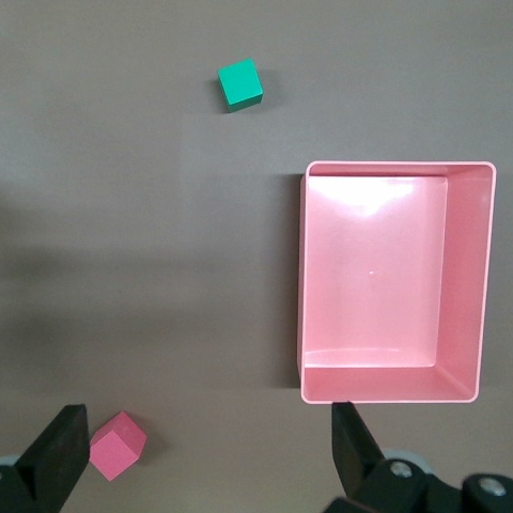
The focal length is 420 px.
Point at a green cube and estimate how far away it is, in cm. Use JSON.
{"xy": [241, 84], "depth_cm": 54.9}
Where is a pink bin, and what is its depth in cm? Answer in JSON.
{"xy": [398, 232], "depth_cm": 62.2}
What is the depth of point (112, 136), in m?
0.606
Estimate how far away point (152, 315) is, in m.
0.641
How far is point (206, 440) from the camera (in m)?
0.666
